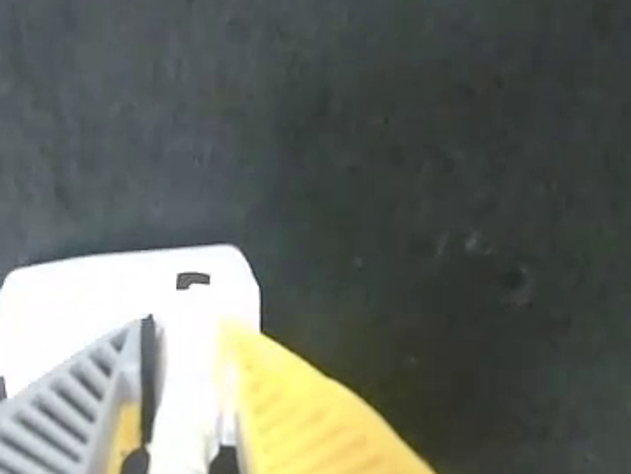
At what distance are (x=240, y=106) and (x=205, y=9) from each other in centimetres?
2.0

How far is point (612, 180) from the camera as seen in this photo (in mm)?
182

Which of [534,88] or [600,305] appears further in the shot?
[600,305]

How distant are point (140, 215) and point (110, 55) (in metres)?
0.03

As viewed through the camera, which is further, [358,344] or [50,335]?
[358,344]

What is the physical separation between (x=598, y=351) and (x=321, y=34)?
0.10m

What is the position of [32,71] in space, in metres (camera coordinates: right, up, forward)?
(-0.053, 0.031, 0.144)

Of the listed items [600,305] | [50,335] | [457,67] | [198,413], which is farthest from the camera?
[600,305]

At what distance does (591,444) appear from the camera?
20.4cm

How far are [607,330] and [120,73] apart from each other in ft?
0.41

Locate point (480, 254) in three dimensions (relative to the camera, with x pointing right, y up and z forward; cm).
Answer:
(3.5, -0.4, 18.0)

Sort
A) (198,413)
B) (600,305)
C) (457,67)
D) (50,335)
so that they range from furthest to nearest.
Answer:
(600,305) → (457,67) → (50,335) → (198,413)

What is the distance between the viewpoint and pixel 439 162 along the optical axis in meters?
0.17

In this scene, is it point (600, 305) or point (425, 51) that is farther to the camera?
point (600, 305)

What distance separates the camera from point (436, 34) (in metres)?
0.16

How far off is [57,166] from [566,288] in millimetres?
114

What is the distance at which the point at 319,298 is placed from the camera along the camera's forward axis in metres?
0.17

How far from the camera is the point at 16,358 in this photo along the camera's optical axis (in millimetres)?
143

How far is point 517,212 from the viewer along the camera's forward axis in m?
0.18

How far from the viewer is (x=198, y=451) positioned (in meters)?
0.11

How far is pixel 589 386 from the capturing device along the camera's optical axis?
0.652ft

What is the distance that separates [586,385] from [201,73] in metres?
0.12

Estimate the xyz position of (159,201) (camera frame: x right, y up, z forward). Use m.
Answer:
(-0.031, 0.007, 0.158)
